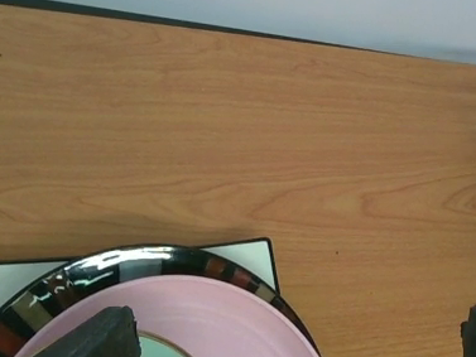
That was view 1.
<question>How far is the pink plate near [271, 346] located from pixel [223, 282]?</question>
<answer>5.1cm</answer>
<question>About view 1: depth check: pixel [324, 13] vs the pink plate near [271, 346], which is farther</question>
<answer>pixel [324, 13]</answer>
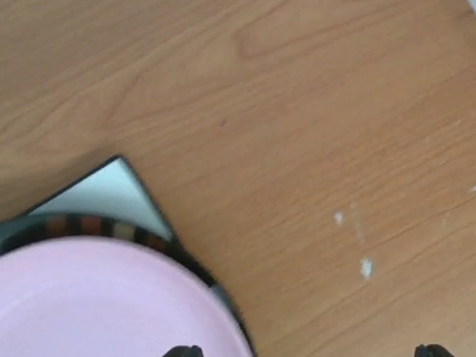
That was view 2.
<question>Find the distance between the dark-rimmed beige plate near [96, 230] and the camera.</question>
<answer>30.0cm</answer>
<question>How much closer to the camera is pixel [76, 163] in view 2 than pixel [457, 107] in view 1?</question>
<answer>18.8cm</answer>
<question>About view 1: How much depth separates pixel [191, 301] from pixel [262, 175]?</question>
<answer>11.8cm</answer>
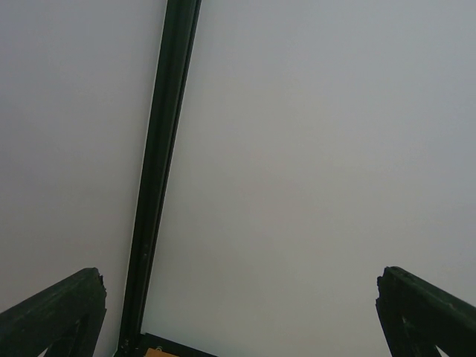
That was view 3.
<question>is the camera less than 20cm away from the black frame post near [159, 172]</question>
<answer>no</answer>
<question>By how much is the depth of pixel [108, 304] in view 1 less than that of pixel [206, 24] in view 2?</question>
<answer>6.6cm</answer>
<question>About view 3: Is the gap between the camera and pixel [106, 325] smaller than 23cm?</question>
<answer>no</answer>
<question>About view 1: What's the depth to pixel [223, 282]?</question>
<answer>32.4cm</answer>
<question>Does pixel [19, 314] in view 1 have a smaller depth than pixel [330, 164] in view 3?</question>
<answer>yes</answer>
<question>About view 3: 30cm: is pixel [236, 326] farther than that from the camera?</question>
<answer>yes</answer>
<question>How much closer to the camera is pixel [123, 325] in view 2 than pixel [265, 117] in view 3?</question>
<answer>9.7cm</answer>
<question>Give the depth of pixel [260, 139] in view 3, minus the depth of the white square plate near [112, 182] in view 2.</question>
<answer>7.0cm</answer>
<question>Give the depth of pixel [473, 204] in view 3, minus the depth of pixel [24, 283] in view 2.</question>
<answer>8.4cm</answer>
